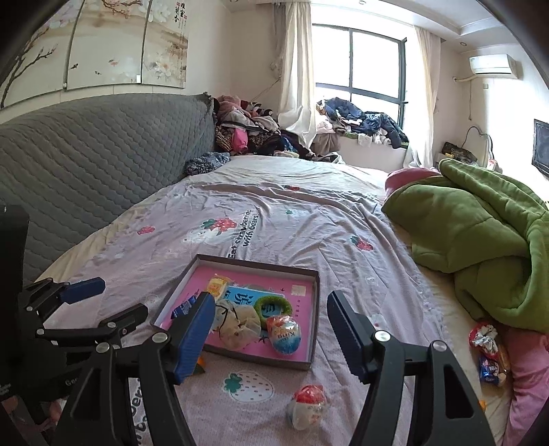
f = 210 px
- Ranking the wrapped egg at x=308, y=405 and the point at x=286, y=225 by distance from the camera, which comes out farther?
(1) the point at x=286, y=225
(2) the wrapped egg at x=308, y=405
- 1
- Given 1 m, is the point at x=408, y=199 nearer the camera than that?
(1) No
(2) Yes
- 2
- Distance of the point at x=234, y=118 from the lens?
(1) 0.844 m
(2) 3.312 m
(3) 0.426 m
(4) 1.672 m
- 4
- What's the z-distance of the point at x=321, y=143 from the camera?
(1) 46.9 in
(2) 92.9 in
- 2
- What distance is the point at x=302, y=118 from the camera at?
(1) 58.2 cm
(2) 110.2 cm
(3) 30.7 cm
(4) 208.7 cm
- 4
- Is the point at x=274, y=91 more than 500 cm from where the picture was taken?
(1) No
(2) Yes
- 1
